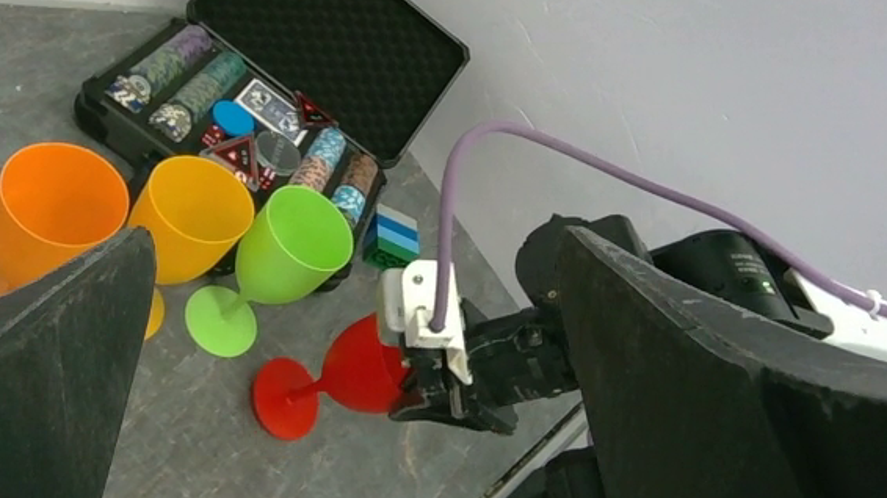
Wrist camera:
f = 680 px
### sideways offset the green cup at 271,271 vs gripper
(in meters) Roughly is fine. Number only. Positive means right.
-0.07

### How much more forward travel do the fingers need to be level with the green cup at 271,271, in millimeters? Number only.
192

